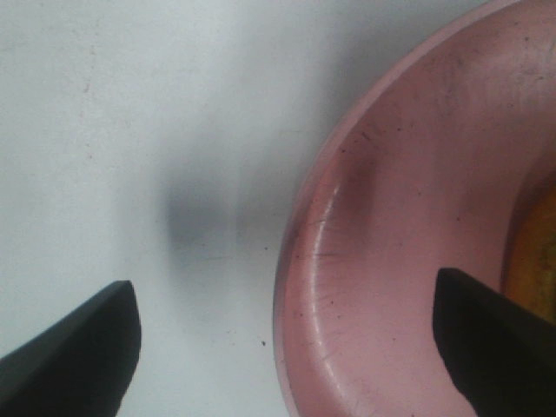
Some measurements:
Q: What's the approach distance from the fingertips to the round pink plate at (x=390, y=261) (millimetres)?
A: 40 millimetres or so.
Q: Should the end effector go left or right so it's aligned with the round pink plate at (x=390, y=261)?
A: My answer: right.
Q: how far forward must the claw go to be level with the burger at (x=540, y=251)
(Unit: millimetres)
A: About 33 millimetres along the axis.
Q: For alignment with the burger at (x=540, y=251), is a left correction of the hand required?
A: no
